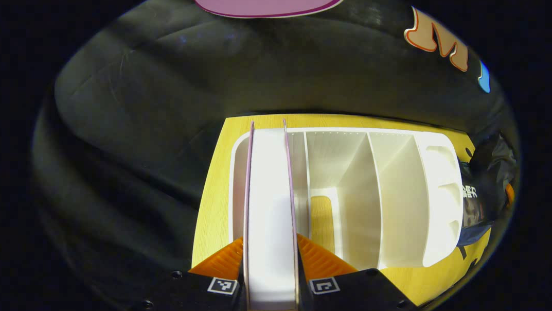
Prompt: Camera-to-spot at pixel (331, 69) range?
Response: 0.223m

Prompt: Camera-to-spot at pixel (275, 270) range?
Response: 0.078m

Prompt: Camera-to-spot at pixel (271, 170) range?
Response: 0.127m

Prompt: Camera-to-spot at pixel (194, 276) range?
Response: 0.056m

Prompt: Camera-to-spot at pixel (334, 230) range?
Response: 0.263m

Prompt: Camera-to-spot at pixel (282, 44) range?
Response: 0.185m

